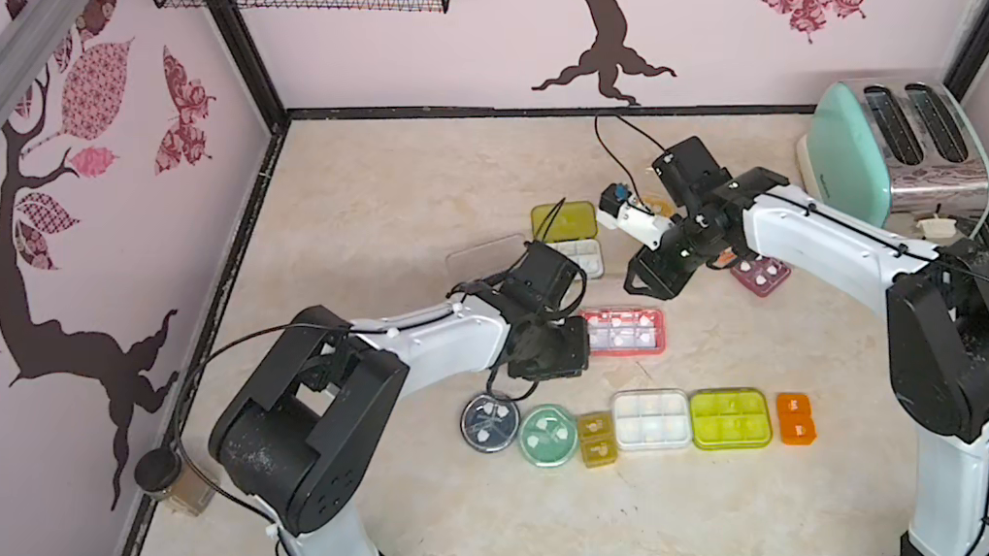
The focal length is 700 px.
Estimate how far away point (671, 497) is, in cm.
83.3
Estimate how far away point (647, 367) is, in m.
0.936
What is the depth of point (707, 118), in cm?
123.3
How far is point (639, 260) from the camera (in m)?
0.824
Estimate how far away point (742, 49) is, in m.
1.198
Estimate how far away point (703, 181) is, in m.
0.767
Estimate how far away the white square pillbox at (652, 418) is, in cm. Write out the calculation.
Edge pixels: (614, 418), (691, 418)
Actual size ≈ 9.6 cm
Size in the image = 691 − 614 = 77 px
Distance = focal length × actual size ÷ size in the image = 700 × 9.6 ÷ 77 = 87.3 cm
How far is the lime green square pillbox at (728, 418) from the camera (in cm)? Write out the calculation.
Edge pixels: (687, 418), (769, 418)
Actual size ≈ 10.2 cm
Size in the image = 769 − 687 = 82 px
Distance = focal length × actual size ÷ size in the image = 700 × 10.2 ÷ 82 = 87.1 cm
